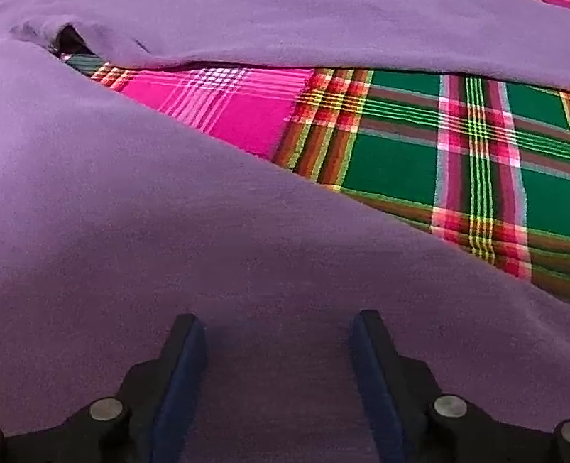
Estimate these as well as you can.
Does the camera see the spot at (198,330) at a greater distance than the spot at (395,74)? True or false?
Answer:
false
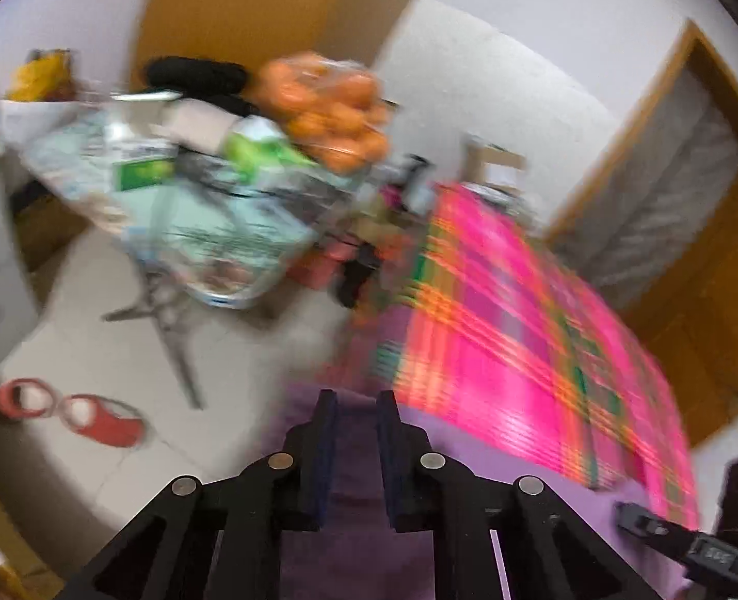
Does the camera see the spot at (196,187) at a greater distance than the spot at (440,265)? True or false?
Answer:
true
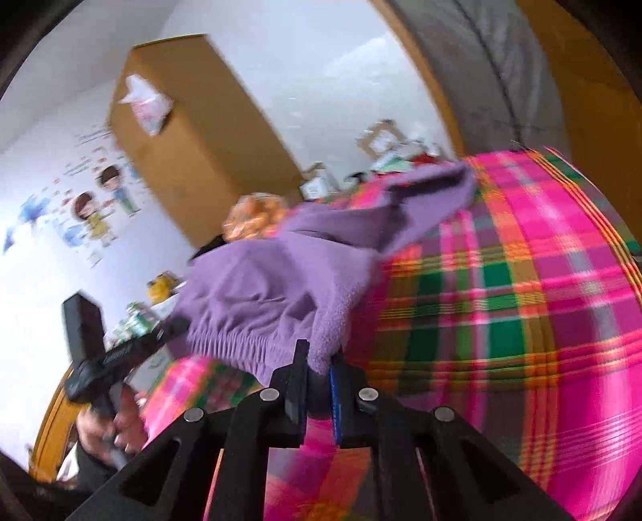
Does the camera see the spot at (119,268) at a greater distance than the spot at (491,251)? True or false?
Answer:
true
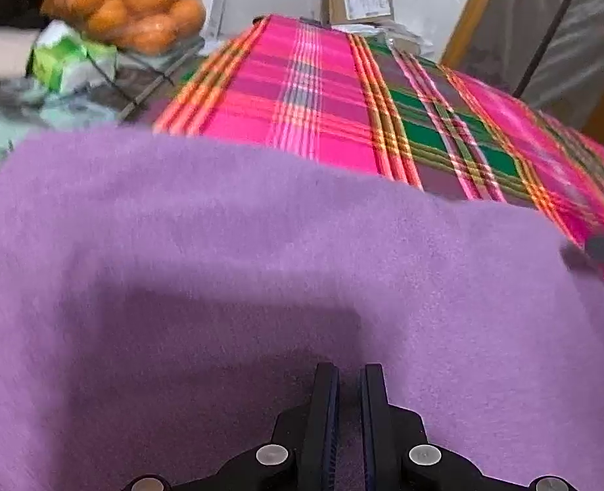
Does the camera see the spot at (135,239) at a greater distance than the spot at (80,365)? True or false?
Answer:
true
